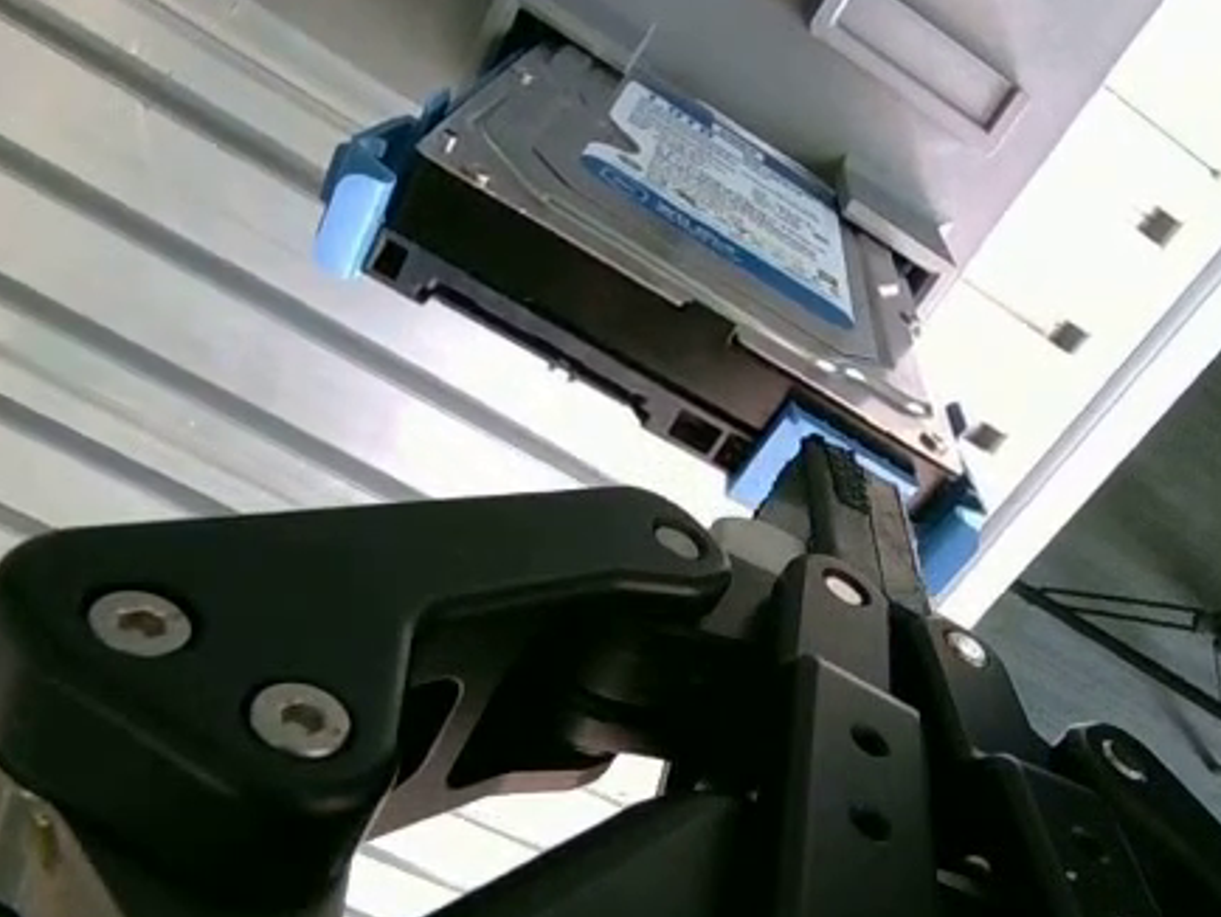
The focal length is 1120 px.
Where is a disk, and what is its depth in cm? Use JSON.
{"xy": [676, 201], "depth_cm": 20.8}
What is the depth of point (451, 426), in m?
0.353
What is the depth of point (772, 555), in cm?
13.2
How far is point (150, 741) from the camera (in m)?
0.068
